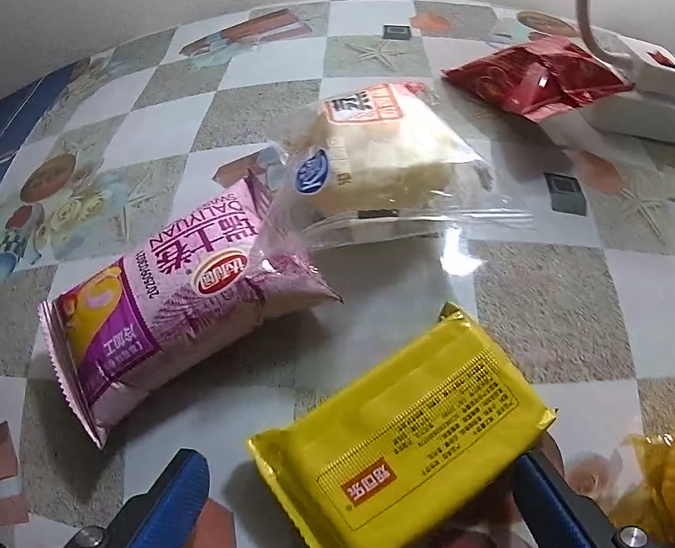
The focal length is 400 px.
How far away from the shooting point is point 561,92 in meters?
0.154

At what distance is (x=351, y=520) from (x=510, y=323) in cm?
9.1

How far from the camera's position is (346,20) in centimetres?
26.9

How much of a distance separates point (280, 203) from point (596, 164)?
168mm

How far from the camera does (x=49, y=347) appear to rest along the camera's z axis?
0.126 m

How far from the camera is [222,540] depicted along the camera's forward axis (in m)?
0.109

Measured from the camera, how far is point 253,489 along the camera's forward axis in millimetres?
117

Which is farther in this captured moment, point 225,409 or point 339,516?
point 225,409

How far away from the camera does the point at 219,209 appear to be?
13.3cm

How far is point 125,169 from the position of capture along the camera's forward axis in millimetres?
204

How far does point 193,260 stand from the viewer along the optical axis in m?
0.121

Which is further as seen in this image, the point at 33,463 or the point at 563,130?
the point at 563,130

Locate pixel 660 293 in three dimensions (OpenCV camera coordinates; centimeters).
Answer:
(14.7, 0.1, 14.1)

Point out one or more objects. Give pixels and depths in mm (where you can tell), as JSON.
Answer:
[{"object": "pink packet", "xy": [178, 314], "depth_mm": 115}, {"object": "yellow flat packet", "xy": [405, 437], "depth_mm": 106}, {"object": "red packet", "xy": [535, 79], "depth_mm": 159}, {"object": "clear-wrapped bun", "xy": [378, 157]}]

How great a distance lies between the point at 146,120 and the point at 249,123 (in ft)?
0.258

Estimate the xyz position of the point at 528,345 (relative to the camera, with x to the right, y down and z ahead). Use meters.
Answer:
(0.070, 0.024, 0.135)

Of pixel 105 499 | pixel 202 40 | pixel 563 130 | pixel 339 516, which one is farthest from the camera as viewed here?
pixel 202 40

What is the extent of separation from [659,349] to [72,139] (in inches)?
14.50
